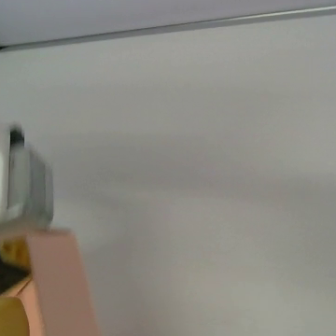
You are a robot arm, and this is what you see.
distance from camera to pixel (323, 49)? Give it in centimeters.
45.2cm
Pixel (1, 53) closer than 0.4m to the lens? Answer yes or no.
no
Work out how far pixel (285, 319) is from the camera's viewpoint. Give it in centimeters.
28.6cm
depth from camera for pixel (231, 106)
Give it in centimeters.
45.3cm
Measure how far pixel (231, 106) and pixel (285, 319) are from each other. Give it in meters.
0.262m
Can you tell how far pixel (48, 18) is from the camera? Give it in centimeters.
70.2cm
